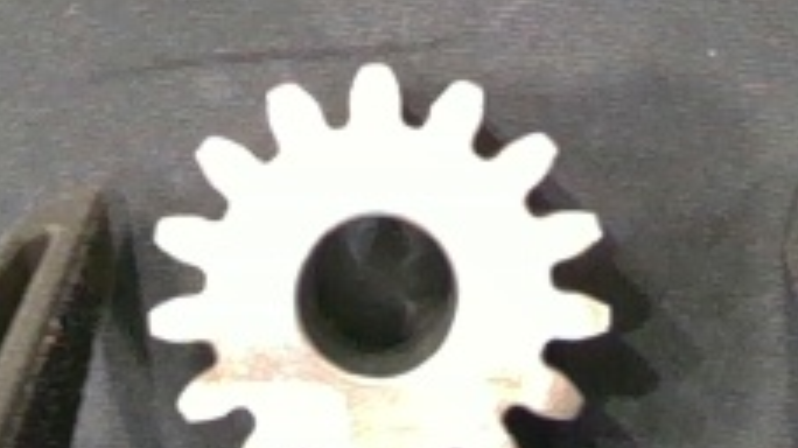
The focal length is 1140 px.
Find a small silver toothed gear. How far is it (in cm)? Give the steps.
Position in the image: (372, 169)
Edge pixels: (201, 290), (565, 290)
Size in the image = 565 − 201 = 364 px
Physical size ≈ 3.2 cm
Depth = focal length × physical size ÷ size in the image = 1140 × 3.2 ÷ 364 = 10.0 cm
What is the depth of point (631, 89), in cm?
12.6
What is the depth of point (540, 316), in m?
0.101
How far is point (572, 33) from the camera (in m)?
0.126
